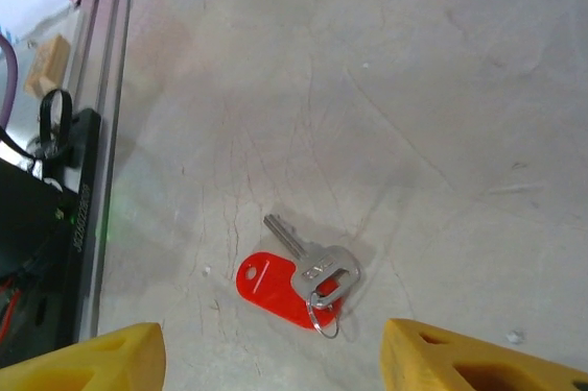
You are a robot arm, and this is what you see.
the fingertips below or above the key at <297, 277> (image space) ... Below
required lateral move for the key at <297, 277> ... Right
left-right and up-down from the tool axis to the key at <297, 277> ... 0.011 metres to the right, 0.030 metres down
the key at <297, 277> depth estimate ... 0.162 metres
